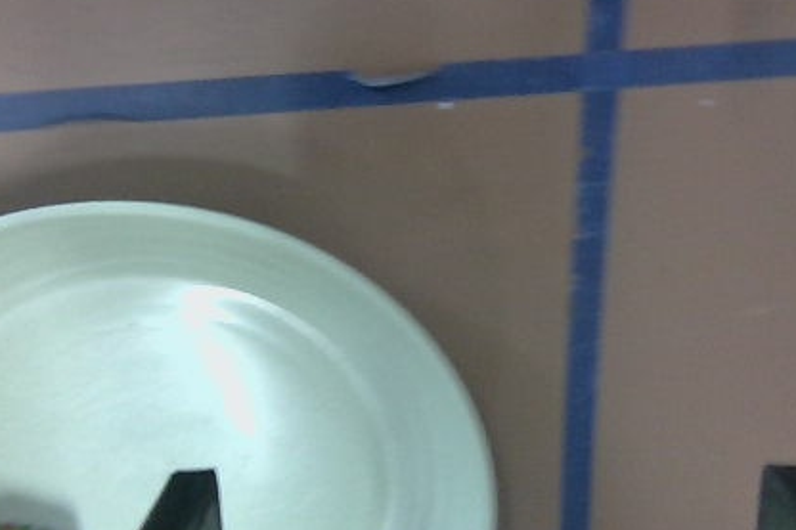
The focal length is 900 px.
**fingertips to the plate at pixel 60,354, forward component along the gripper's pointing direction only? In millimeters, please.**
85 millimeters from the fingertips.

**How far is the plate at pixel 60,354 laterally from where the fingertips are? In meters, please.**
It's 0.11 meters to the left.

